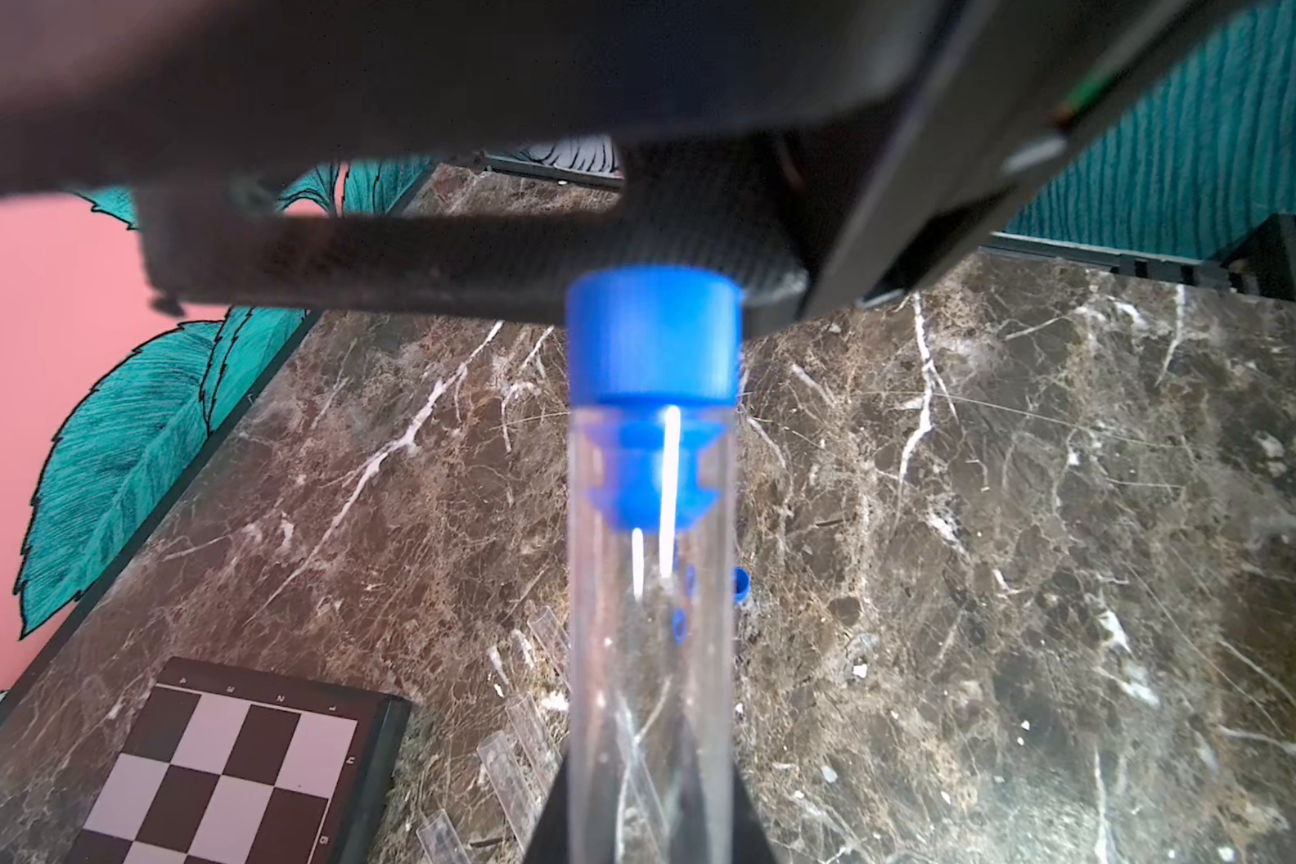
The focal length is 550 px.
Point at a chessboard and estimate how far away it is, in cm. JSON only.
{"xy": [220, 843], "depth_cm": 26.8}
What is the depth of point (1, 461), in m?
0.347
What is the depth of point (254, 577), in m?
0.369
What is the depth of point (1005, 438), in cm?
35.5
